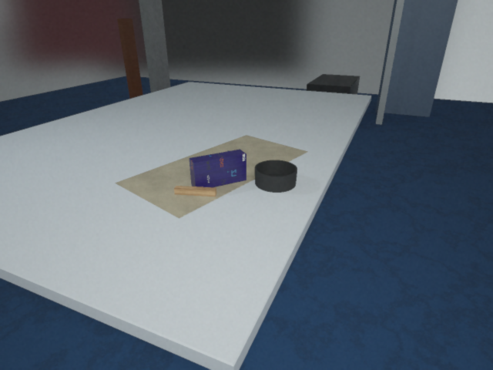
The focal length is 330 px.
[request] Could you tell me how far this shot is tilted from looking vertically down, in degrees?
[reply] 63
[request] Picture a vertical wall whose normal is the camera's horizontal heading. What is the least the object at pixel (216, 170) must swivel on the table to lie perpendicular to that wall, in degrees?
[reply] 64
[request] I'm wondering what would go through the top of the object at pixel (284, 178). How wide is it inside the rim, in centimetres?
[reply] 9.6
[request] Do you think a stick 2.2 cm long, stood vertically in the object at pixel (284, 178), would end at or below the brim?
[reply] yes
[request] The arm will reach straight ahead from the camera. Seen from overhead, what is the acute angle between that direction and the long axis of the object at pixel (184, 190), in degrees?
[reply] 83
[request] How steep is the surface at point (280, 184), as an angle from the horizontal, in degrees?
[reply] 88
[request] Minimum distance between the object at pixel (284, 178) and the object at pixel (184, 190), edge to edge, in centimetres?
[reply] 10.1
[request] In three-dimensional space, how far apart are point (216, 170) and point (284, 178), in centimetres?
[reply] 16.2
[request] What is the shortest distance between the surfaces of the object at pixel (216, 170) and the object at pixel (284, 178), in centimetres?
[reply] 2.1
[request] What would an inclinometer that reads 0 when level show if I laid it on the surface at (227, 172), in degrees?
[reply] 90
